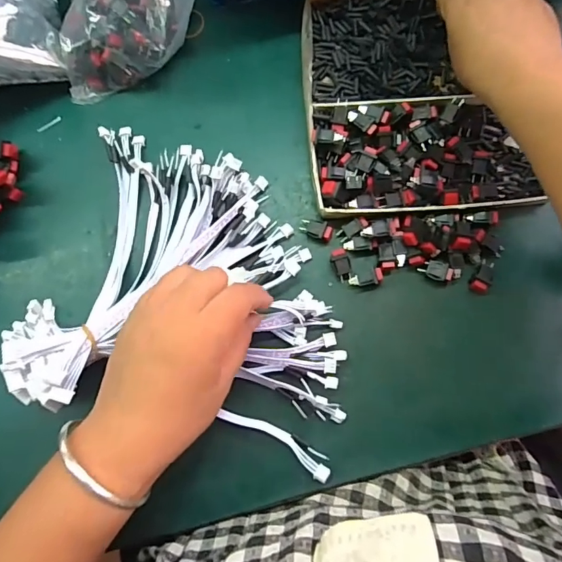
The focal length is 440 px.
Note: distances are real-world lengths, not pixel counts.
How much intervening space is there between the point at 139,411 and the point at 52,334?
10.7cm

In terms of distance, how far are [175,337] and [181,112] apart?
0.216 m

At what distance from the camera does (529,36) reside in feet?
0.847

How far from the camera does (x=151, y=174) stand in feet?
1.159

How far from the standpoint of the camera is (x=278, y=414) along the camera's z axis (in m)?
0.328

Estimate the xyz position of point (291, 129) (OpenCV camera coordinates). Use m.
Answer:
(0.009, -0.130, 0.362)

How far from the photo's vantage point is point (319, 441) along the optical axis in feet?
1.058

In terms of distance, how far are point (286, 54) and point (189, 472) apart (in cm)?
33.9

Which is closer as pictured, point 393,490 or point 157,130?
point 393,490

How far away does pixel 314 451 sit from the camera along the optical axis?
320 mm

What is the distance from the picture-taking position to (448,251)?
1.078 feet

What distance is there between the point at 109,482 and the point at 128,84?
0.302 meters

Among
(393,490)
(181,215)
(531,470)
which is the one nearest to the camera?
(393,490)

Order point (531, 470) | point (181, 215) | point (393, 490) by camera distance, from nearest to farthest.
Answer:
point (393, 490) → point (181, 215) → point (531, 470)

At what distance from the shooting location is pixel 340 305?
341 mm

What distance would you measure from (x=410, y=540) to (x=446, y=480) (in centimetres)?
12.9

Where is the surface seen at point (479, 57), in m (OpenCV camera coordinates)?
(0.134, -0.152, 0.277)

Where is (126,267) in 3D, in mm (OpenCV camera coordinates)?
(-119, -12, 345)

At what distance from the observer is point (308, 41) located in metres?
0.348

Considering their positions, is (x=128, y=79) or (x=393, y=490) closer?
(x=393, y=490)

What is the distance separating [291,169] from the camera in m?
0.356

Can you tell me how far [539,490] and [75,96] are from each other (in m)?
0.512

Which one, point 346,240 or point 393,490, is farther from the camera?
point 346,240
